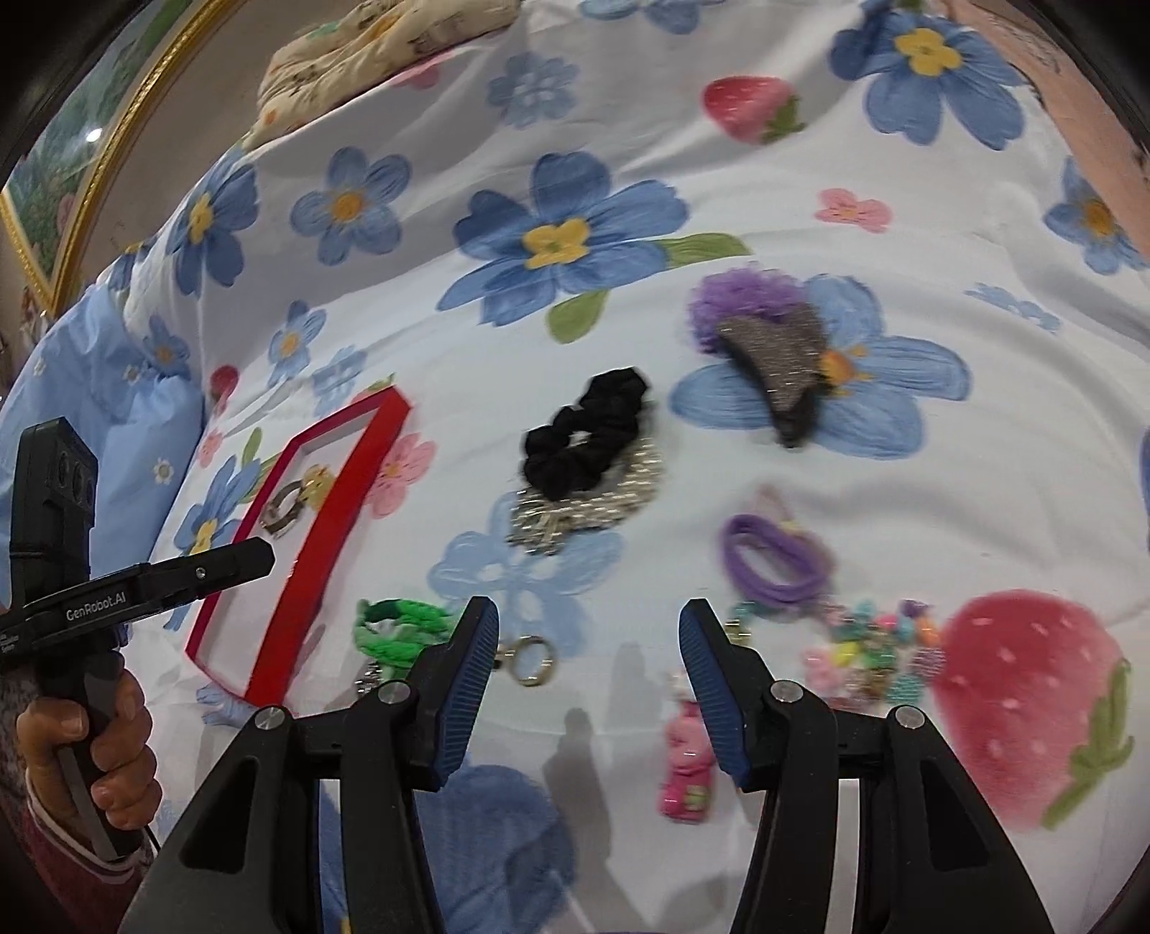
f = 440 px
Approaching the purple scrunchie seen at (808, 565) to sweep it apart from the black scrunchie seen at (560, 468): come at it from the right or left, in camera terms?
left
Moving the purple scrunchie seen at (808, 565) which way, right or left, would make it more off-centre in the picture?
right
